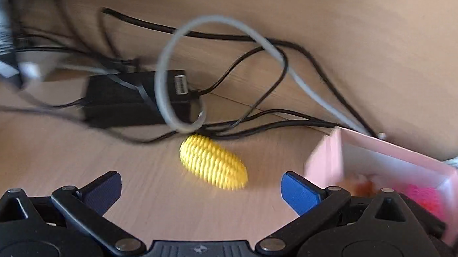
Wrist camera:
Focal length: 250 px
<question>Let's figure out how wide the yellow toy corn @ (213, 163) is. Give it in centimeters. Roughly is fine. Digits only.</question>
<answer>3</answer>
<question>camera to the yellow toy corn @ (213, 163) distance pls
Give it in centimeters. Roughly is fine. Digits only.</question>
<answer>21</answer>
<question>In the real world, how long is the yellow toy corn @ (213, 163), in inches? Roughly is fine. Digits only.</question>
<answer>3</answer>
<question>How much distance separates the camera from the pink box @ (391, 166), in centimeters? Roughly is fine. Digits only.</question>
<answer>18</answer>
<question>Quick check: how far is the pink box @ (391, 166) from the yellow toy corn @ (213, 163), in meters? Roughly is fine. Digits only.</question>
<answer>0.17</answer>
